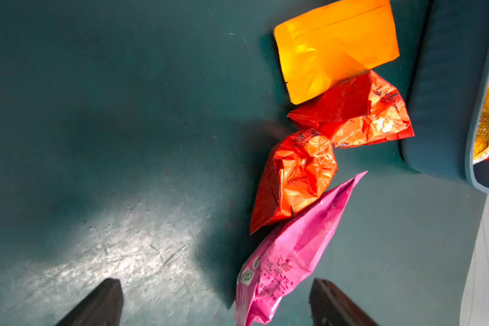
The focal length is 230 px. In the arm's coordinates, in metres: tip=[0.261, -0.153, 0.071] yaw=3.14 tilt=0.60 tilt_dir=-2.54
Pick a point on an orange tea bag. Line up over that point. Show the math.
Orange tea bag: at (339, 40)
Going straight down, the gripper lands at: (170, 234)
Offset right in the picture: about 0.126 m
Offset up in the picture: about 0.127 m
Picture right, in the arm's axes = (cos(yaw), sin(yaw)) = (cos(3.14), sin(3.14)) = (-1.000, 0.002)
Picture up, in the arm's axes = (-sin(yaw), cos(yaw)) = (-0.002, -1.000)
Move = offset right * picture right + offset up * picture up = 0.126 * (-1.000, 0.002) + 0.127 * (-0.002, -1.000) = (-0.126, -0.127) m
Target = tip + move = (0.261, -0.153) + (-0.126, -0.127) = (0.135, -0.280) m
Distance to move = sqrt((-0.126)^2 + (-0.127)^2) = 0.179 m
Lined up before the move (within 0.02 m)? 0.179 >= 0.02, so no
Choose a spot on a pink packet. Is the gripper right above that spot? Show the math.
Pink packet: at (285, 259)
Going straight down, the gripper lands at: (170, 234)
Offset right in the picture: about 0.065 m
Offset up in the picture: about -0.016 m
Picture right, in the arm's axes = (cos(yaw), sin(yaw)) = (cos(3.14), sin(3.14)) = (-1.000, 0.002)
Picture up, in the arm's axes = (-sin(yaw), cos(yaw)) = (-0.002, -1.000)
Move = offset right * picture right + offset up * picture up = 0.065 * (-1.000, 0.002) + (-0.016) * (-0.002, -1.000) = (-0.065, 0.016) m
Target = tip + move = (0.261, -0.153) + (-0.065, 0.016) = (0.196, -0.137) m
Distance to move = sqrt((-0.065)^2 + 0.016^2) = 0.067 m
Lined up (within 0.02 m)? 0.067 >= 0.02, so no
